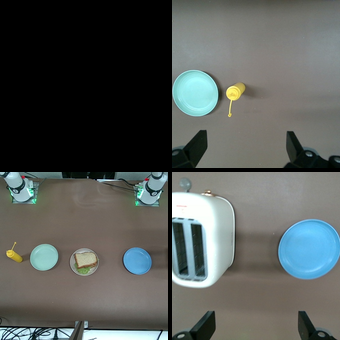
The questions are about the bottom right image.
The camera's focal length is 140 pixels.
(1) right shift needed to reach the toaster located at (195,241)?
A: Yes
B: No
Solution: B: No
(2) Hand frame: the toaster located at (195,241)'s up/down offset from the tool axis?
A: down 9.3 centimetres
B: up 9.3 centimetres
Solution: B: up 9.3 centimetres
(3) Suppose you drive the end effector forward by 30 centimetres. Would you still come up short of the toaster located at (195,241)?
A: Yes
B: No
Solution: B: No
